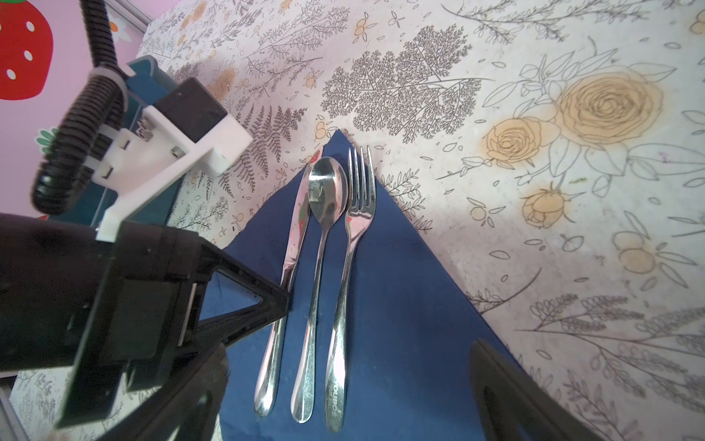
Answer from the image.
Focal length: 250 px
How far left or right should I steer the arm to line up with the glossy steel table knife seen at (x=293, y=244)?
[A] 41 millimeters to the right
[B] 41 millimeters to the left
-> B
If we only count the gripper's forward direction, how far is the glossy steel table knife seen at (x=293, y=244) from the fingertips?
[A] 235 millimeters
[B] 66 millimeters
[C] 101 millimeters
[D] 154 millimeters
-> C
